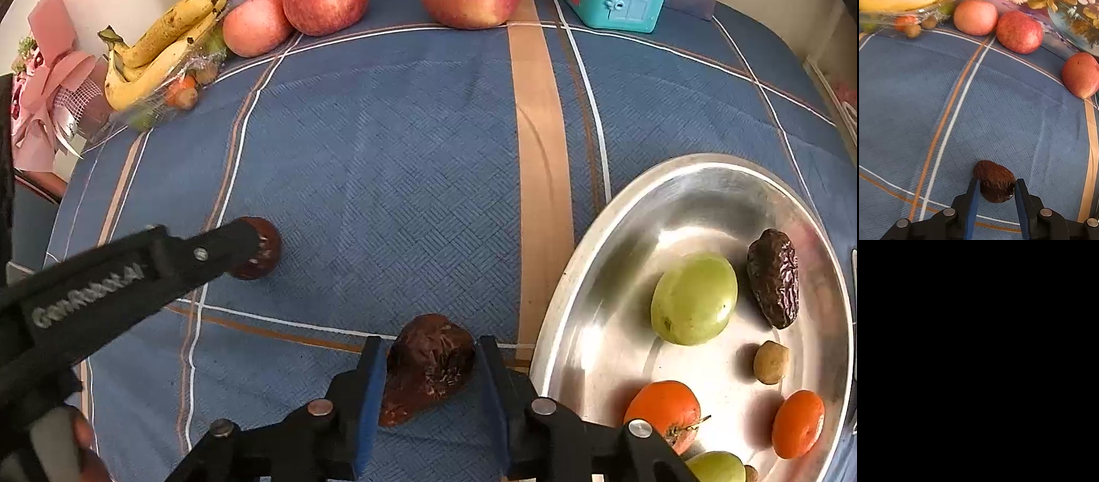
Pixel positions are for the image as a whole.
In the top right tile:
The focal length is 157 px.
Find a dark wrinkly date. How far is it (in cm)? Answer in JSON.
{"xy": [994, 181], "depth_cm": 11.8}
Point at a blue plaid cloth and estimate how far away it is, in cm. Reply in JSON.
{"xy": [891, 105], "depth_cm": 13.9}
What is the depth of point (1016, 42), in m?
0.199
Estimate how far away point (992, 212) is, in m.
0.143
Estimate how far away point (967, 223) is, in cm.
7.0
